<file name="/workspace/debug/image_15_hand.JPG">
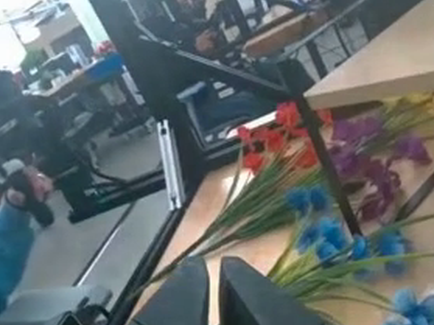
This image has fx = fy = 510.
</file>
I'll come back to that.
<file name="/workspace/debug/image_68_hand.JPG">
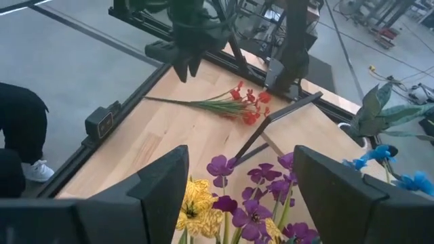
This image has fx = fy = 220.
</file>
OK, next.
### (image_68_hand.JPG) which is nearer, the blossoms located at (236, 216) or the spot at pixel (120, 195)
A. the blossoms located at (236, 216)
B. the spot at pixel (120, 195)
B.

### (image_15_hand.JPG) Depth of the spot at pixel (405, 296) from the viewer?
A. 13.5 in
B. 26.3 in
A.

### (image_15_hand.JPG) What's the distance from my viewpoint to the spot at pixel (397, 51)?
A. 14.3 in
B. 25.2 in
A.

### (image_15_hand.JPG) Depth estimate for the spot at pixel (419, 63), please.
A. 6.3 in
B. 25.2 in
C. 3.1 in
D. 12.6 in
D.

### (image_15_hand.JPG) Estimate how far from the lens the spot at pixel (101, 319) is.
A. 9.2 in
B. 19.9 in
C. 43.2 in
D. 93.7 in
B.

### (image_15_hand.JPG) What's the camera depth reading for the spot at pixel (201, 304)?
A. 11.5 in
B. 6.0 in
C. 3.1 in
C.

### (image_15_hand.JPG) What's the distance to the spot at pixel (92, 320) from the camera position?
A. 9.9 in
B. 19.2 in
B.

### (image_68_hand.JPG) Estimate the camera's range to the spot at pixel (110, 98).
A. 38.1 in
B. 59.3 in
B.

